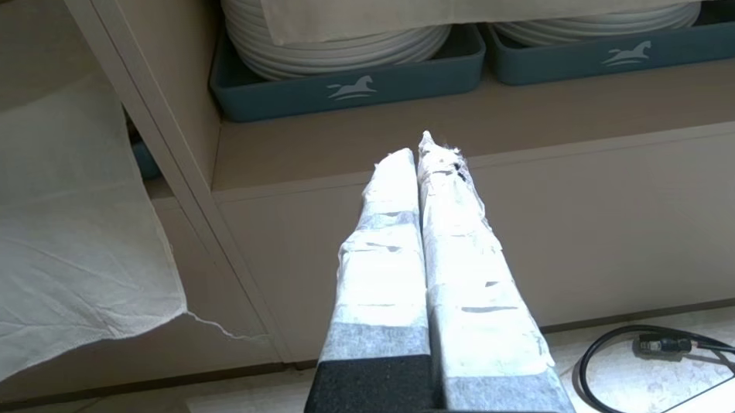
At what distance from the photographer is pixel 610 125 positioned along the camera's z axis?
43.1cm

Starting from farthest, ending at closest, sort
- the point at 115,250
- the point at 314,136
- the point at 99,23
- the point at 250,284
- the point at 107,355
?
the point at 107,355 > the point at 250,284 > the point at 314,136 > the point at 115,250 > the point at 99,23

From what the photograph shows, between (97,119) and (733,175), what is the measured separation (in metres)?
0.567

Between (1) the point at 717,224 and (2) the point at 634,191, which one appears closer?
(2) the point at 634,191

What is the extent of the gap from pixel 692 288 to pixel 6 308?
2.452 feet

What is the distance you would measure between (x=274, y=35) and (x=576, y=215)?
0.334 m

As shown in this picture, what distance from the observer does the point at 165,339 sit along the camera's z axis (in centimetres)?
61.1

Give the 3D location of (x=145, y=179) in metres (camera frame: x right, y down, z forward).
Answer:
(-0.187, -0.023, 0.424)

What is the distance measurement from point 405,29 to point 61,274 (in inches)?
13.75

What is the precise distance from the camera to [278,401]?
0.718m

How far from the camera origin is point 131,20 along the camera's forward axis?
0.307 metres

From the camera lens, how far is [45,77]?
1.288 ft

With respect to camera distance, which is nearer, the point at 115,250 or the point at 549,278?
the point at 115,250

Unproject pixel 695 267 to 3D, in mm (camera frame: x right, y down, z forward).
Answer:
(398, 74, 600)

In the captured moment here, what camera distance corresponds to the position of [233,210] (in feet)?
1.435

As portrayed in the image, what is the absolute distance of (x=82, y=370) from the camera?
0.662 m

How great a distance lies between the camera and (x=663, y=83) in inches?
18.47

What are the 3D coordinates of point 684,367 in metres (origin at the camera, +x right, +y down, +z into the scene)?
(0.421, 0.214, 0.662)

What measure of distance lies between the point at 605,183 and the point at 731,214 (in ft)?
0.591

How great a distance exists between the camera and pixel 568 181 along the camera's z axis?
17.76 inches

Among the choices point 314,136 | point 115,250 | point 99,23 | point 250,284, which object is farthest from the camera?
point 250,284

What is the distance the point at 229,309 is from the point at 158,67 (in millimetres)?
303

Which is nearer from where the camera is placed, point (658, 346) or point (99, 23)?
point (99, 23)
